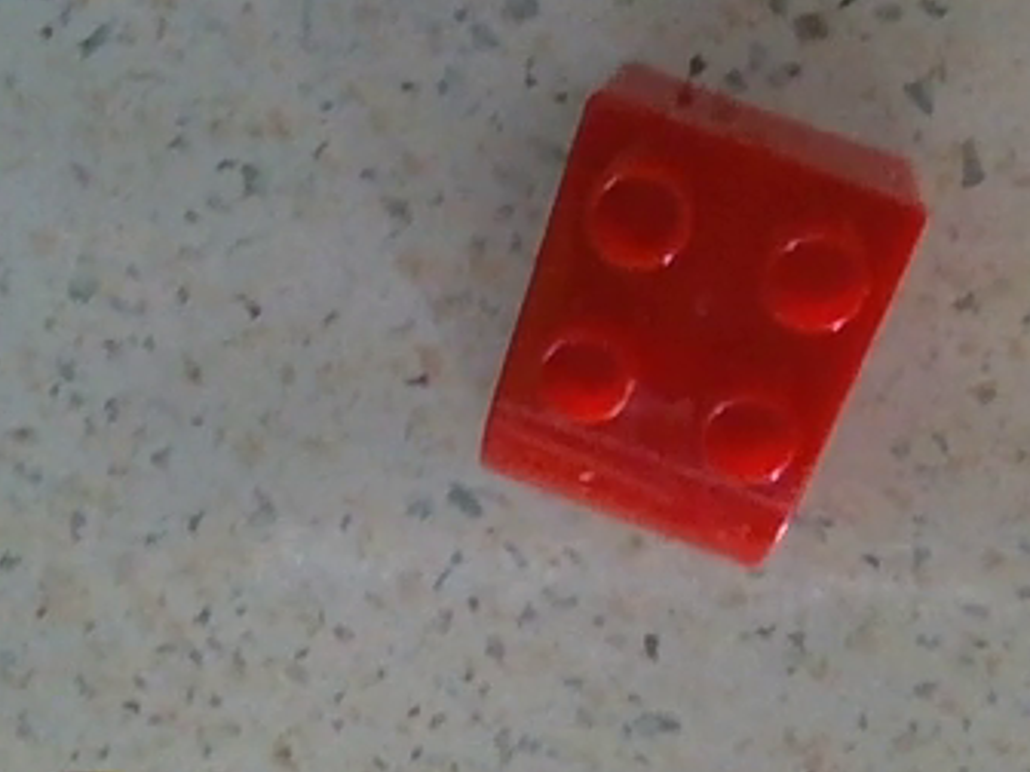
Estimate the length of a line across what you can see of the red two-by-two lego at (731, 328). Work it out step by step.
True size ~ 3.1 cm
Opposite edges: (537, 259), (860, 374)
Size in pixels = sqrt((860 - 537)**2 + (374 - 259)**2) = 343 px
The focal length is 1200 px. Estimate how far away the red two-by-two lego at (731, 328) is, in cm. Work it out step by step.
Depth = focal length * true size / size in pixels = 1200 * 3.1 / 343 = 10.8 cm
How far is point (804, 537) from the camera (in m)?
0.139
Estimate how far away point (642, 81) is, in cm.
11.4
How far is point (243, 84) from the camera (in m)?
0.130
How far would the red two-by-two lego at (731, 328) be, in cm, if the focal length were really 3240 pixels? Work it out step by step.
Depth = focal length * true size / size in pixels = 3240 * 3.1 / 343 = 29.3 cm
